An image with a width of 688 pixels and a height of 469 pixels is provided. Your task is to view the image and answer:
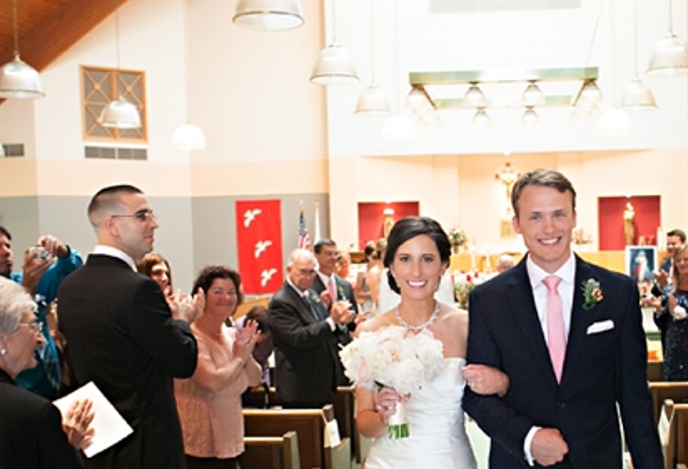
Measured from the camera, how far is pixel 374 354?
309cm

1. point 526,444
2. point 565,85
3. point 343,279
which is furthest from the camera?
point 565,85

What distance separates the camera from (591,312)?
9.36 ft

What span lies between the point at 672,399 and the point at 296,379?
8.01ft

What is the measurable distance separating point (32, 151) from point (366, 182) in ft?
17.2

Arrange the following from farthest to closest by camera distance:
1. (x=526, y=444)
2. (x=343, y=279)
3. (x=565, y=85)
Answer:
1. (x=565, y=85)
2. (x=343, y=279)
3. (x=526, y=444)

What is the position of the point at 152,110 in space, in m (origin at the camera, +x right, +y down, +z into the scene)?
(-3.15, -2.03, 17.27)

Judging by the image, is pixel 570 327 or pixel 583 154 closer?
pixel 570 327

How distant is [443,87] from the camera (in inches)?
639

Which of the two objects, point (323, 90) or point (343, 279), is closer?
point (343, 279)

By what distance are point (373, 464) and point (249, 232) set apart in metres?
14.3

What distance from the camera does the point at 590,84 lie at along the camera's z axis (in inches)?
553

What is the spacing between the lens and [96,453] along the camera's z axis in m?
3.48

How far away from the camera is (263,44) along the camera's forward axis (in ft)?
56.8

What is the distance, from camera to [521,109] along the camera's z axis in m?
16.7

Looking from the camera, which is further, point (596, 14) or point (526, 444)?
point (596, 14)

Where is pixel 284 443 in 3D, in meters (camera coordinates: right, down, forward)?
(-0.28, 0.98, 4.68)

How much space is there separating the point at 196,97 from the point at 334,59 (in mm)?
9150

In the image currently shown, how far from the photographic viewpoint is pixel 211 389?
4.09 m

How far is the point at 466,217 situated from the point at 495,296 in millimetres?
15017

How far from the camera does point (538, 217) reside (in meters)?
2.84

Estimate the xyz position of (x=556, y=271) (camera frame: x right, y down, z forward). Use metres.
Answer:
(0.64, 0.11, 2.93)

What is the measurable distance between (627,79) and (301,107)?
553cm
